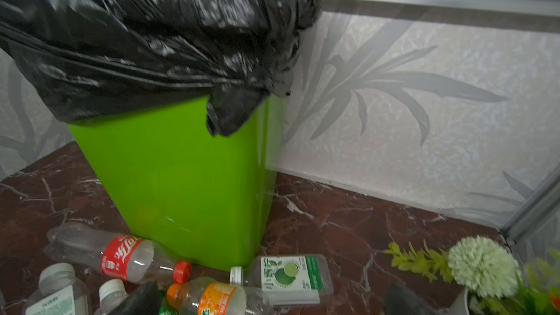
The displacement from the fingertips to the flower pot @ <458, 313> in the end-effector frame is 23 centimetres to the right, 18 centimetres down and 10 centimetres forward.
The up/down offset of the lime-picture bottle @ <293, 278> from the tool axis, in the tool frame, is 22 centimetres down.
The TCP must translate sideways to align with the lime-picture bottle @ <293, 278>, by 4 centimetres to the right.
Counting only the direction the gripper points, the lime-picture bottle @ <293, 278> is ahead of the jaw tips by 18 centimetres.
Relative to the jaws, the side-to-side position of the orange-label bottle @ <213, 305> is 7 centimetres to the left.
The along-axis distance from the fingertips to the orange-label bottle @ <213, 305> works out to 12 centimetres.
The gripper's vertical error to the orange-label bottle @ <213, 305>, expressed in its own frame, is 20 centimetres down.
